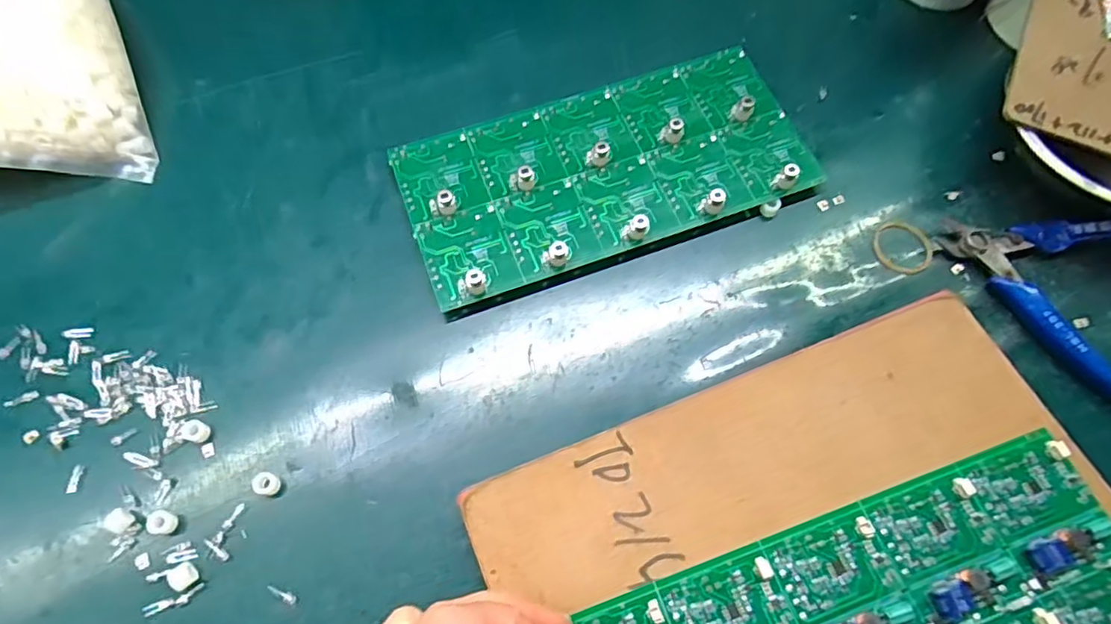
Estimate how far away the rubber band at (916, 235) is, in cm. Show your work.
Edges: (872, 248), (934, 248)
Actual span ≈ 3.4 cm
Span in the image = 934 − 872 = 62 px
Focal length ≈ 590 px
Depth = focal length × actual span ÷ span in the image = 590 × 3.4 ÷ 62 = 32.4 cm
